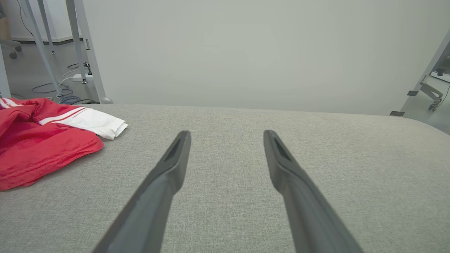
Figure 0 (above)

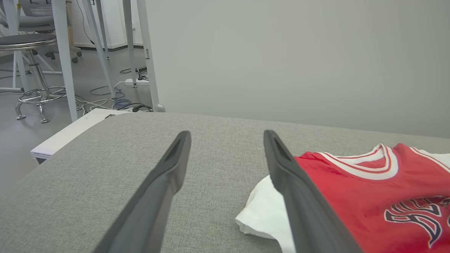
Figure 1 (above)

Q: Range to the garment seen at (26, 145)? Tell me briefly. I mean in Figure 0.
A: 22.8 cm, roughly.
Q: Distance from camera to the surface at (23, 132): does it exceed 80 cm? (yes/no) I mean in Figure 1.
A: Yes.
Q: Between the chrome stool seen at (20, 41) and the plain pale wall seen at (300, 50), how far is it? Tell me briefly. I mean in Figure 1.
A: About 131.2 cm.
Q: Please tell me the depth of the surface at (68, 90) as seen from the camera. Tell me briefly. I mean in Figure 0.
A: It's roughly 127.0 cm from the lens.
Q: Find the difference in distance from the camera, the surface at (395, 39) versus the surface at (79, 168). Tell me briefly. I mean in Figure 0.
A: 34.6 cm more distance.
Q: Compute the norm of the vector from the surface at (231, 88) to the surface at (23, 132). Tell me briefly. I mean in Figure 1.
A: My estimate is 121.1 cm.
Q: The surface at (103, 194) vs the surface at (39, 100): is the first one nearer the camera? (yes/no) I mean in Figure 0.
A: Yes.
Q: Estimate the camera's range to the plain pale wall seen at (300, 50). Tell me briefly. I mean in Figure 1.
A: Estimated at 56.1 cm.
